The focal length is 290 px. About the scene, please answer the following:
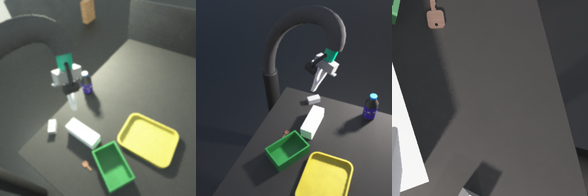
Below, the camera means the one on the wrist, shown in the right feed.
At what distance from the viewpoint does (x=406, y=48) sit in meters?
0.332

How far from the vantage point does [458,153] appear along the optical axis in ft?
1.169

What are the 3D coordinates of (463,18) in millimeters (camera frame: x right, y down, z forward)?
(-33, -97, 356)

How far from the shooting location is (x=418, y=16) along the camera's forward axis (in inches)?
13.25

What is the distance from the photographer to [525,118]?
0.390 meters

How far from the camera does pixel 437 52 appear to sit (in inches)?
13.58

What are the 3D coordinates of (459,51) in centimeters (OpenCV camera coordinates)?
(-3.7, -5.7, 35.5)

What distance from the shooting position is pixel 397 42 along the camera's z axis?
12.91 inches

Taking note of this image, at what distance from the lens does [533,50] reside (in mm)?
392

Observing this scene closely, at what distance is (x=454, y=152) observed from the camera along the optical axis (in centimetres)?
35.4

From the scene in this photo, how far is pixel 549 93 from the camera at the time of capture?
402 mm
